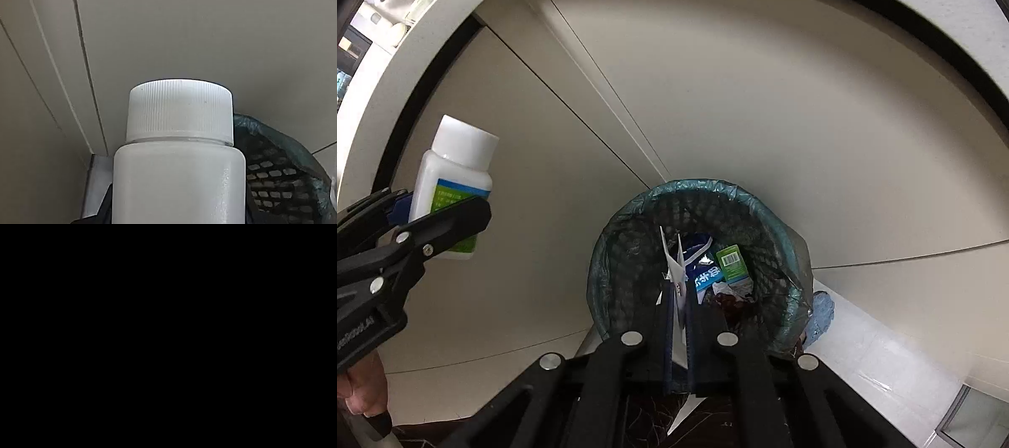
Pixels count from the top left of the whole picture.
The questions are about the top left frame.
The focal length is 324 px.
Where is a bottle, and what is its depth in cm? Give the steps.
Position in the image: (176, 206)
Endpoints: (112, 188), (245, 191)
Size in pixels = √((245 - 112)² + (191 - 188)²) = 133 px
Actual size ≈ 3.9 cm
Distance from the camera = focal length × actual size / size in pixels = 324 × 3.9 / 133 = 9.5 cm
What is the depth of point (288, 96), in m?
0.363
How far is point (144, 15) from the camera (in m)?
0.260
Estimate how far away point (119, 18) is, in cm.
26.8
